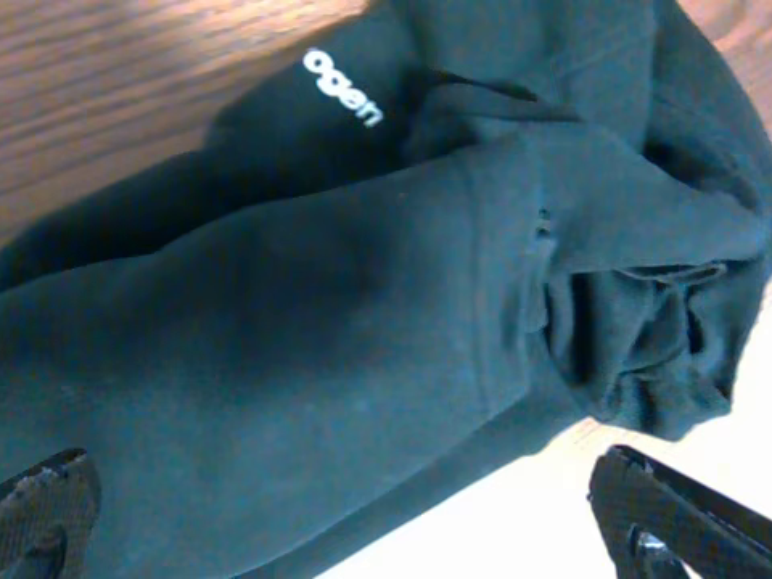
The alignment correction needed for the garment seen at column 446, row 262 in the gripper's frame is 1.2 inches to the right and 0.4 inches up.
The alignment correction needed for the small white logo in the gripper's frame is 0.2 inches to the left and 2.2 inches up.
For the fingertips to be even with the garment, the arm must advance 2.9 inches.
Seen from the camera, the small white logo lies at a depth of 7.1 inches.
